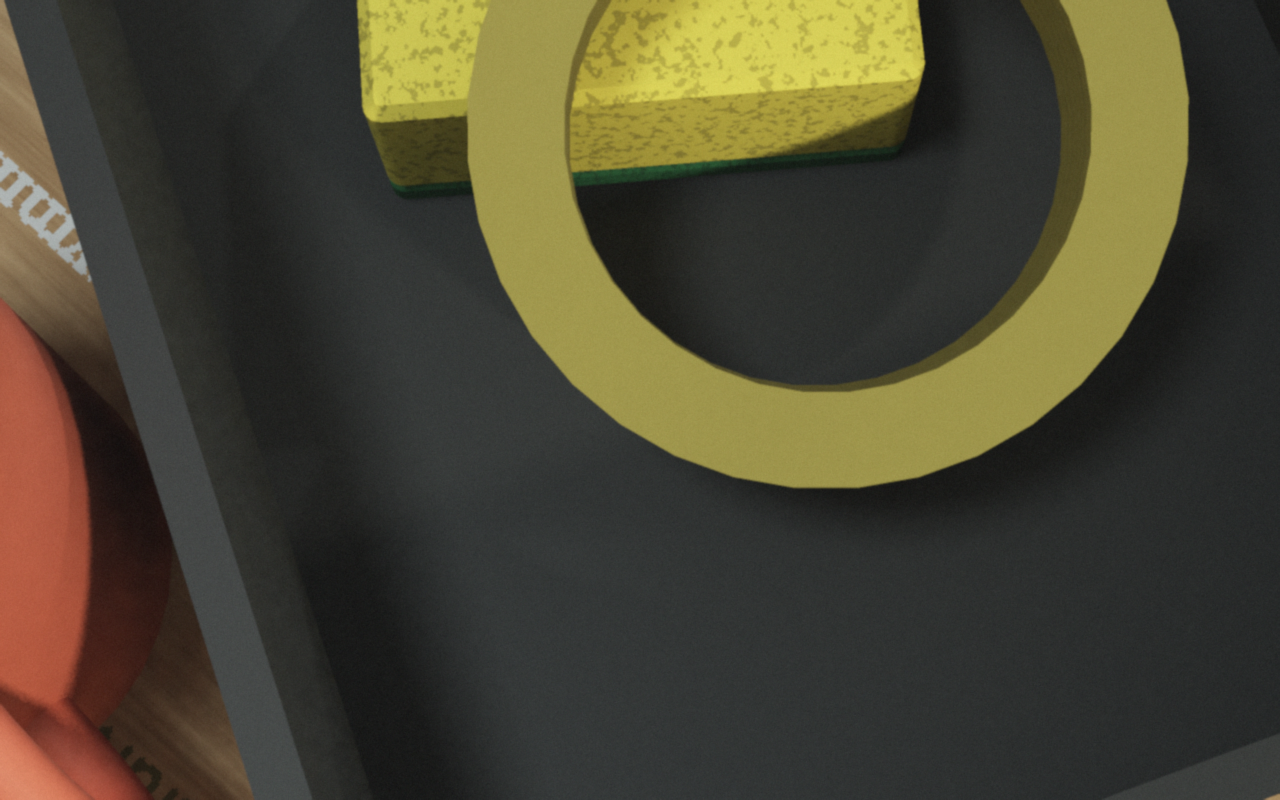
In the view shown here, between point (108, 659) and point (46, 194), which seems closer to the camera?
point (108, 659)

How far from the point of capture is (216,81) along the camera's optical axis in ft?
1.289

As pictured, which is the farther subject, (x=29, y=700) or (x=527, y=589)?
(x=527, y=589)

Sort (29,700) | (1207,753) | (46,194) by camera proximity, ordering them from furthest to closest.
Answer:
(46,194), (1207,753), (29,700)

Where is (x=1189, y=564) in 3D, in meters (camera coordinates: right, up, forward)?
(0.089, -0.027, 0.369)

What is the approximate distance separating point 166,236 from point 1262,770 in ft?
0.590

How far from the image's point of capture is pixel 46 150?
39.4 centimetres

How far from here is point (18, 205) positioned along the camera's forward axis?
1.284ft

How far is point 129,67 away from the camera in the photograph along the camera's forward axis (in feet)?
1.263

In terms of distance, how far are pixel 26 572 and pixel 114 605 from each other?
0.043 m

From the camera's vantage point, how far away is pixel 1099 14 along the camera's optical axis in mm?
326

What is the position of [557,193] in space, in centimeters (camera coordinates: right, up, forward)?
(-1.2, 3.0, 32.7)

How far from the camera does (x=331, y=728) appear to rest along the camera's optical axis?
33.9 centimetres

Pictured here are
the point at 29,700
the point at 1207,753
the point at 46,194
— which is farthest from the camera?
the point at 46,194

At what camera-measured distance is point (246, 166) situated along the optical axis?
0.389 metres

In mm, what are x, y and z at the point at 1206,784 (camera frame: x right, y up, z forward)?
(72, -49, 289)

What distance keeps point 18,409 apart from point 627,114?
111 mm

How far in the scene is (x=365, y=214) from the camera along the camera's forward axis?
15.22 inches

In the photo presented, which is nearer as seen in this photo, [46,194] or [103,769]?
[103,769]

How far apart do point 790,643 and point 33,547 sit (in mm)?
126

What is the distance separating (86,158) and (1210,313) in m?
0.185

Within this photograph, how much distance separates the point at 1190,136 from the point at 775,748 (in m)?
0.126

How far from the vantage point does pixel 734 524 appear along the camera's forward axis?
0.372m
